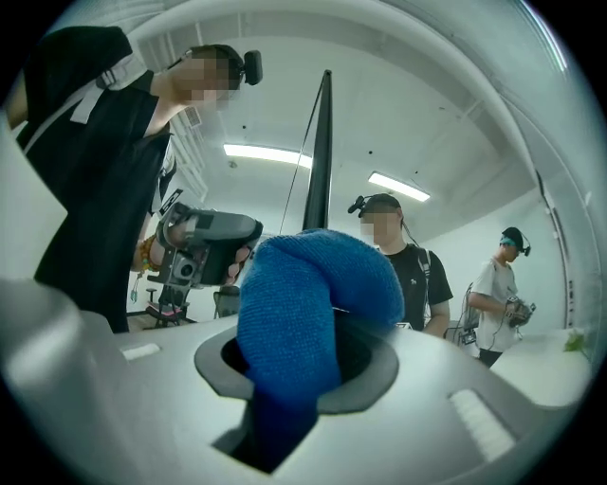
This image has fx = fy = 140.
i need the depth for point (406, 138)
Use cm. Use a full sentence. From the viewpoint of this photo, point (406, 138) is 145.6 centimetres away.
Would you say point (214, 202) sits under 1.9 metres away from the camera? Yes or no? no
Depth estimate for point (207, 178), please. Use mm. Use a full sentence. Relative to the camera, point (207, 178) sits at a depth of 2271 millimetres.
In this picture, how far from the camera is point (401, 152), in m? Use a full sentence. In this image, the depth of point (401, 152) is roughly 1.675 metres.
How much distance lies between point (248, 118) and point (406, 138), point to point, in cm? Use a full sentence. The direct distance between point (248, 118) and point (406, 138) works out to 215.6 centimetres.
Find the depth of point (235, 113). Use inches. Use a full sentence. Point (235, 113) has a depth from the camera of 56.9 inches.
